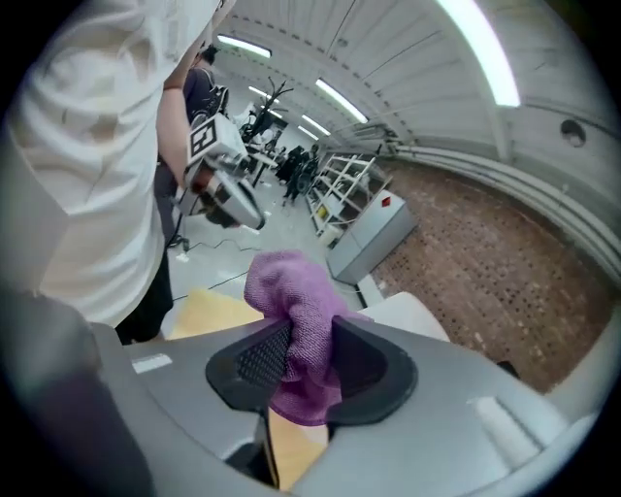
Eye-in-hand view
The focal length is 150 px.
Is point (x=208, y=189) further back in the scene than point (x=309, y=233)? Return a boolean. false
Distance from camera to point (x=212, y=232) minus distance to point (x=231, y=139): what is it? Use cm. 129
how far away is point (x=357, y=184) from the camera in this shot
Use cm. 295
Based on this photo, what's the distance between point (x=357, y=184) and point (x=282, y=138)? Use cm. 372
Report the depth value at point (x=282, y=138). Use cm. 462
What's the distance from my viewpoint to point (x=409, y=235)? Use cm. 202
